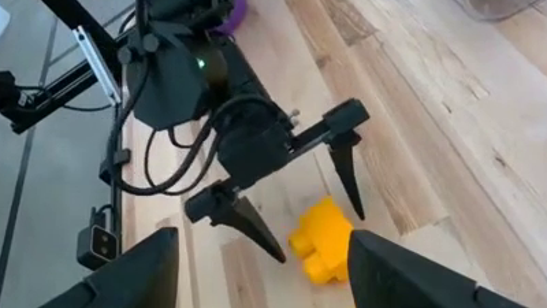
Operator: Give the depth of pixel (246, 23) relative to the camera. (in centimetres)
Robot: Roughly 71.4 cm
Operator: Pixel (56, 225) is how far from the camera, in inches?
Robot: Roughly 83.1 in
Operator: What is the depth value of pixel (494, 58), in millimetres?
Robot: Roughly 470 mm
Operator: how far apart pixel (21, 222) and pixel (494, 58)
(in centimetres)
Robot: Roughly 244.5 cm
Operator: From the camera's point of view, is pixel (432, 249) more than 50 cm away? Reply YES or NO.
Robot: NO
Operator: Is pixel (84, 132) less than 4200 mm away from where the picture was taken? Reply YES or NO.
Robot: YES
